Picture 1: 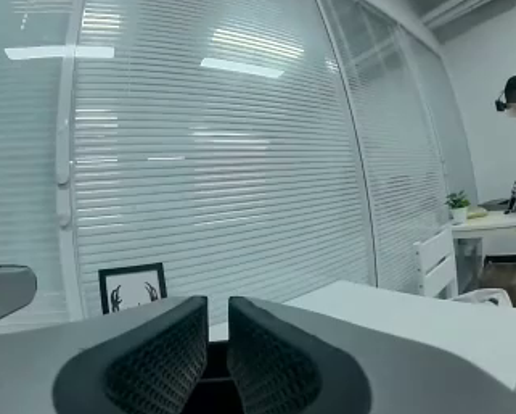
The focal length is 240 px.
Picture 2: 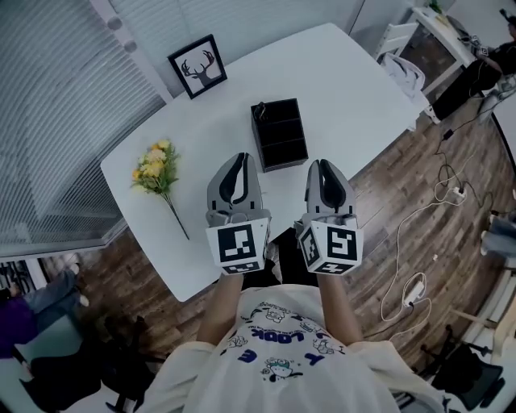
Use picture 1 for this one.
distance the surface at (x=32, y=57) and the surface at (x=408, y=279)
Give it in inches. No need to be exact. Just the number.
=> 71
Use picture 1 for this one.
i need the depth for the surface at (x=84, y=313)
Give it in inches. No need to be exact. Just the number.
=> 18
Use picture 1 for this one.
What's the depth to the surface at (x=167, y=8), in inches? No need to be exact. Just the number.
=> 25
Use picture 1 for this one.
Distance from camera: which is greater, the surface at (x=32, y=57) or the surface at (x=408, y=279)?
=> surface at (x=408, y=279)
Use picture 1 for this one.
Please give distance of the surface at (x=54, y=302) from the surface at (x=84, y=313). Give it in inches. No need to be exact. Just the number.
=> 3
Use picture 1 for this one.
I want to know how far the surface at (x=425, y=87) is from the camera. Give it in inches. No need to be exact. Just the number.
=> 65
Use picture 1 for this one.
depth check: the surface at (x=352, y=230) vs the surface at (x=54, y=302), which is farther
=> surface at (x=352, y=230)
